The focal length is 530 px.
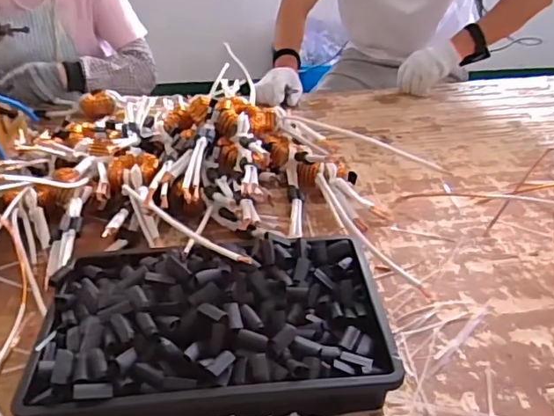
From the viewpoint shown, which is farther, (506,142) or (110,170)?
(506,142)

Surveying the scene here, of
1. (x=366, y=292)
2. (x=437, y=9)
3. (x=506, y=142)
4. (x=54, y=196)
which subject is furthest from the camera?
(x=437, y=9)

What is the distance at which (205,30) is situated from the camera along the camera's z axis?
2831 mm

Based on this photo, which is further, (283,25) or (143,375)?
(283,25)

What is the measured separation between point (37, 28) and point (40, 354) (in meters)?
0.931

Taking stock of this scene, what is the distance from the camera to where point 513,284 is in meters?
0.673

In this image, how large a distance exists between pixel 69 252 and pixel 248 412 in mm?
337

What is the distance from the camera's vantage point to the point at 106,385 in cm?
48.1

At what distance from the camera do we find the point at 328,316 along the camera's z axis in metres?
0.582

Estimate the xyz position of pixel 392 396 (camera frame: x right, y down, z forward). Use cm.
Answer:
(12.2, 19.9, 53.8)

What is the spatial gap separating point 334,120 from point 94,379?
0.794 meters

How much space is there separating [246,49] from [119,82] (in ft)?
5.785

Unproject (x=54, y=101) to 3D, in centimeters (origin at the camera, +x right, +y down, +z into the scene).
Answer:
(-47.1, -22.2, 115.4)

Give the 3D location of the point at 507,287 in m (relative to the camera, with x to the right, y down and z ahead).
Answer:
(0.301, 0.104, 0.671)

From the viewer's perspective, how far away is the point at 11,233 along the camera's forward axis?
0.730m

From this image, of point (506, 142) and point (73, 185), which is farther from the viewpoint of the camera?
point (506, 142)

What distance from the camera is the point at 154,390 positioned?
19.13 inches

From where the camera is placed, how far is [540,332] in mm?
607

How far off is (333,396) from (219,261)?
0.195m

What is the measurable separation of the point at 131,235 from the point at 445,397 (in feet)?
1.618

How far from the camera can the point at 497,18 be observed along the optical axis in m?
1.178

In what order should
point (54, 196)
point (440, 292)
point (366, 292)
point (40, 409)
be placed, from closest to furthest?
1. point (40, 409)
2. point (366, 292)
3. point (440, 292)
4. point (54, 196)

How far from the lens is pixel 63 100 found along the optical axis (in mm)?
1164
